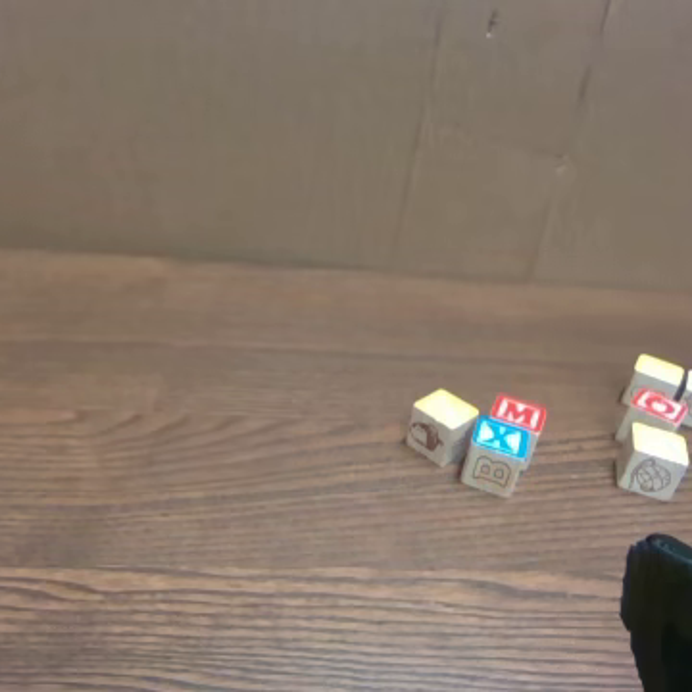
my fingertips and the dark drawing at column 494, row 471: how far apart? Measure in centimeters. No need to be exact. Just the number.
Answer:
28
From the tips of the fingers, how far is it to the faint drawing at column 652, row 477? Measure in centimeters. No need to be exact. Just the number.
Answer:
34
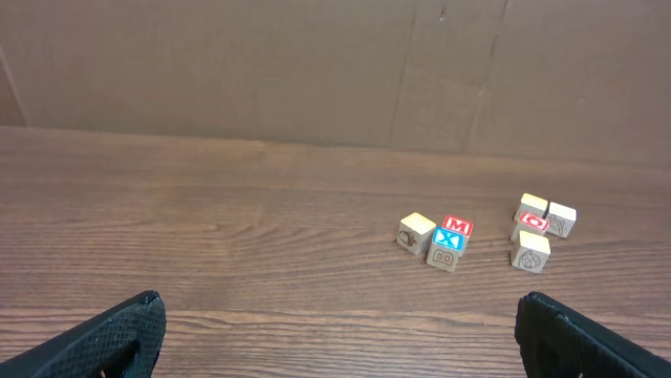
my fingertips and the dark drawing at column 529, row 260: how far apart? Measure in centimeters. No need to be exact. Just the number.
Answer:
34
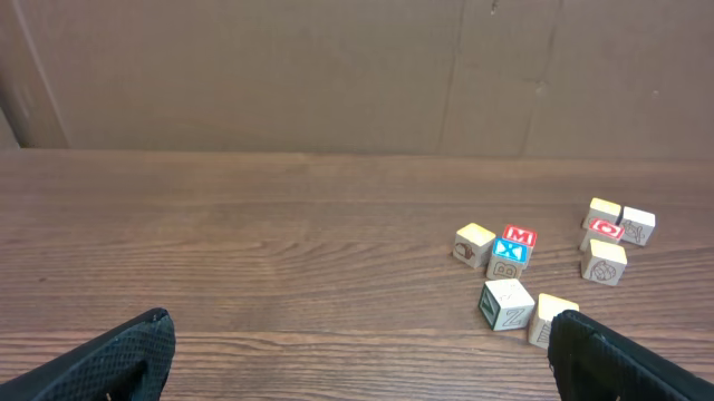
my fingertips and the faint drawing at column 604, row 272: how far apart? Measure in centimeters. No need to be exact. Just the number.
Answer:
36
